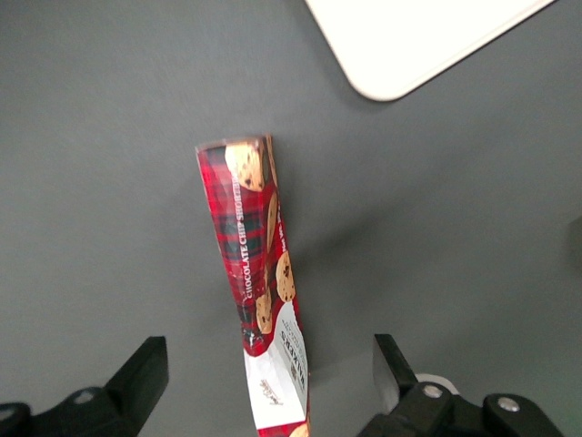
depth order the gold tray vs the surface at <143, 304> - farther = not in the image
Euclidean the surface at <98, 55>–the surface at <557, 272> (millimeters) = 459
the surface at <486, 106> distance from viewpoint (millimeters) = 303
red cookie box pixel = <255, 272>
